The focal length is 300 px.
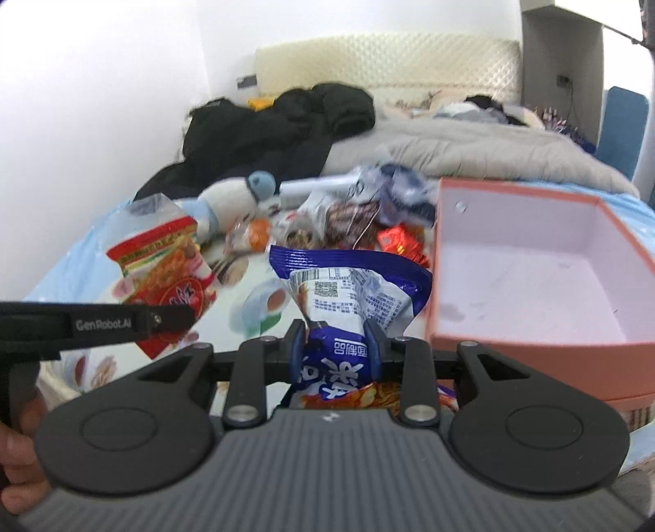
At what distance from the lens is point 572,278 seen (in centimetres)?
37.9

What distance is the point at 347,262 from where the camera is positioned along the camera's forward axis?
15.6 centimetres

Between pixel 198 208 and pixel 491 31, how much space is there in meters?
2.087

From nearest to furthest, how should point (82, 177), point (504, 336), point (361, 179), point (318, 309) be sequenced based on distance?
point (318, 309), point (504, 336), point (361, 179), point (82, 177)

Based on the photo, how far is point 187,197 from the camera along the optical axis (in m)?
0.747

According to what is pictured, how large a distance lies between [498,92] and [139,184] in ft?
7.421

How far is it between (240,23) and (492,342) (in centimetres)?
242.4

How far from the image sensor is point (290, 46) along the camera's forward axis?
1.675 metres

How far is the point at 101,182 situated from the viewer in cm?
112.9

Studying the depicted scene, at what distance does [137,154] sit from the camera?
4.487ft

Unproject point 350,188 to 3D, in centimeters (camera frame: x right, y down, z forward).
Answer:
(3.8, -13.7, 62.4)

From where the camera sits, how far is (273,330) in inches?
15.09

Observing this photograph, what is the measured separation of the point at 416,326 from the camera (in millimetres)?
365

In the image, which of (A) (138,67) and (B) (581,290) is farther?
(A) (138,67)

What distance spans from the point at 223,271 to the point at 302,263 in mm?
395

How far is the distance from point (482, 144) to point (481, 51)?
1.301 meters

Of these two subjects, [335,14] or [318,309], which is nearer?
[318,309]

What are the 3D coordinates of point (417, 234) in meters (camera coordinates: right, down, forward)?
(0.152, -0.035, 0.527)

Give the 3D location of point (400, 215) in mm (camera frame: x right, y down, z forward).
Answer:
(117, -67, 510)

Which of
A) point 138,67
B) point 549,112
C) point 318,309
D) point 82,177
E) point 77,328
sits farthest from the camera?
point 549,112

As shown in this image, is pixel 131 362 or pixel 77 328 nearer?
pixel 77 328

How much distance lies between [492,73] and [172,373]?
2.159m

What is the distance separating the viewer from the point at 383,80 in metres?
1.700
